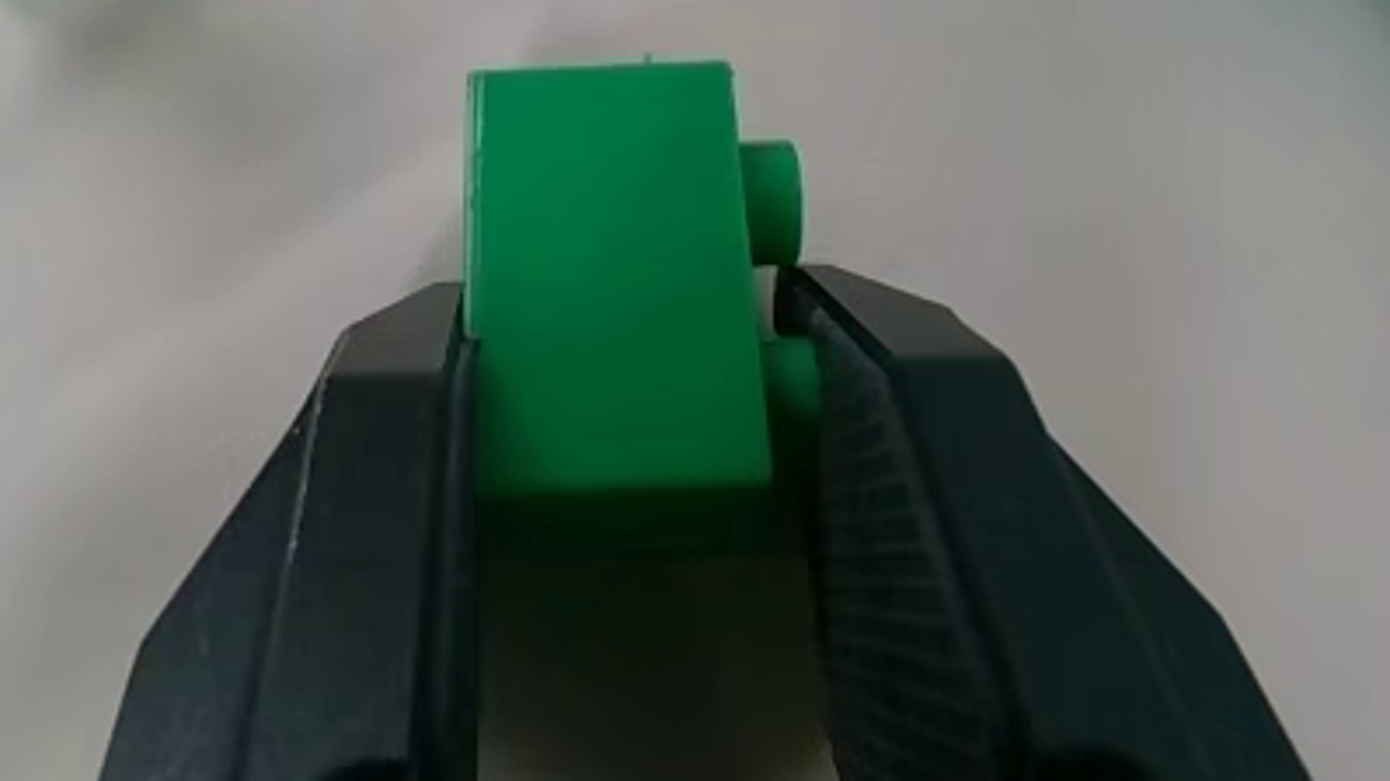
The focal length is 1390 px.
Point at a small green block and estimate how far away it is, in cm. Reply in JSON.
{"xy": [607, 291], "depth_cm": 8.7}
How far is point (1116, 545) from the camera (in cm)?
6.7
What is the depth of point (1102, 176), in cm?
12.1
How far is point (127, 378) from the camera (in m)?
0.110
